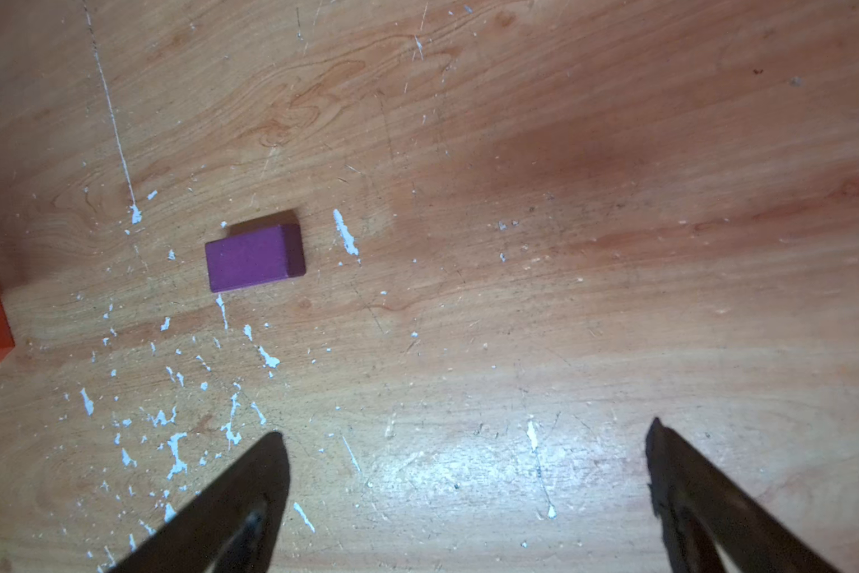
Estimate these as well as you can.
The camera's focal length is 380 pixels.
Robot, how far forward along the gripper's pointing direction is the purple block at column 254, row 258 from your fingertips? roughly 12.6 centimeters
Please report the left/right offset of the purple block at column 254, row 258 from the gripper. left by 12.5 centimeters
